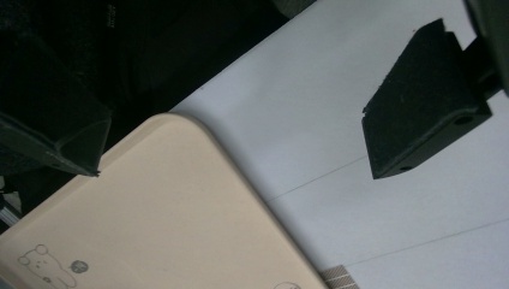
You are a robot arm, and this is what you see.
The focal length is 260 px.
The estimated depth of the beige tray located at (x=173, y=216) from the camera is 24.6 cm.
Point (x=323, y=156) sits 19.4 cm from the camera.
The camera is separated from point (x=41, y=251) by 31.7 cm.
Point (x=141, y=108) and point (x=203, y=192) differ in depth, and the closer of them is point (x=203, y=192).
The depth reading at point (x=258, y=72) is 17.8 cm.
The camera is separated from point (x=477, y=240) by 19.6 cm.
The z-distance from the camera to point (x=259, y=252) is 24.4 cm.
